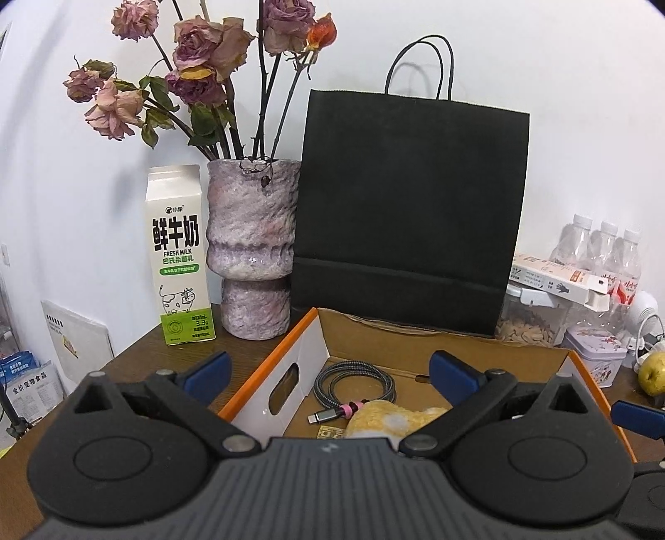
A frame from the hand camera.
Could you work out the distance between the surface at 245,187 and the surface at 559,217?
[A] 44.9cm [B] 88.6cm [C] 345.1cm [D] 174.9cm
[A]
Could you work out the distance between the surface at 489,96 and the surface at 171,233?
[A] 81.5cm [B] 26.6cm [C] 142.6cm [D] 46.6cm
[D]
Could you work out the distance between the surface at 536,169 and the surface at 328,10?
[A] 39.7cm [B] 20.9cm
[A]
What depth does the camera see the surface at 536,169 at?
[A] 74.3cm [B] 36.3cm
[B]
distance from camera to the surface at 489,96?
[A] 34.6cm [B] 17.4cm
[A]
